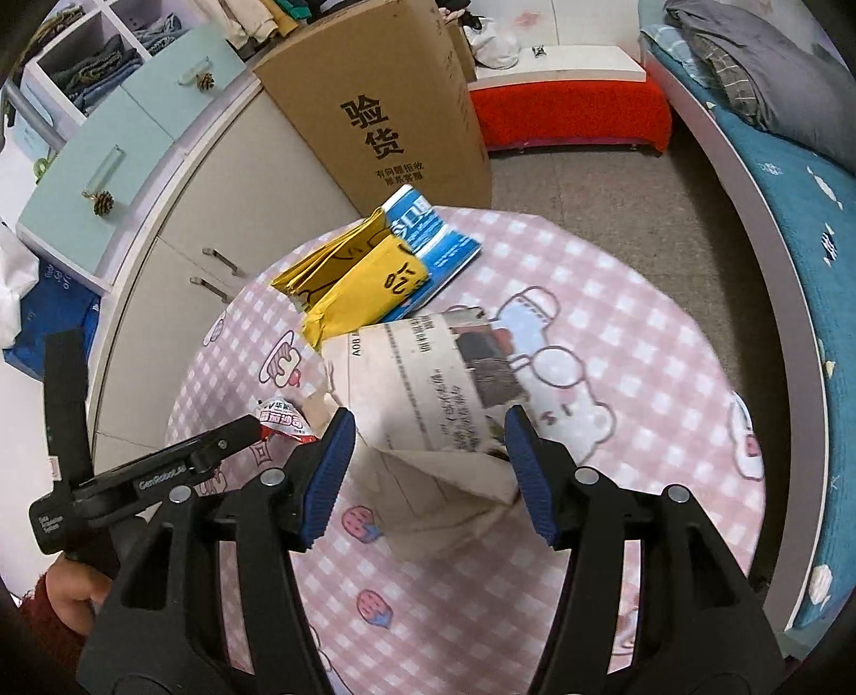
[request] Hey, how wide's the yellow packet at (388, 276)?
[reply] 35 mm
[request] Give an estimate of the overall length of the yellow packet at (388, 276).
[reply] 85 mm
